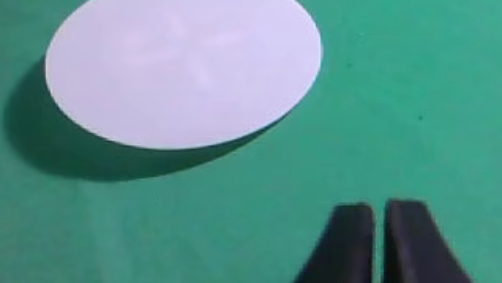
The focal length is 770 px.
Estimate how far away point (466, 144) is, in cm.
30.1
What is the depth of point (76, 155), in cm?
31.1
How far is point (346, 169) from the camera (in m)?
0.295
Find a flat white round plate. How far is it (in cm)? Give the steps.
Pixel: (182, 56)
Edge pixels: (44, 60), (321, 60)
Span in the image = 321 - 44 = 277 px
Real span ≈ 11.8 cm
Depth = focal length × real span / span in the image = 770 × 11.8 / 277 = 32.8 cm
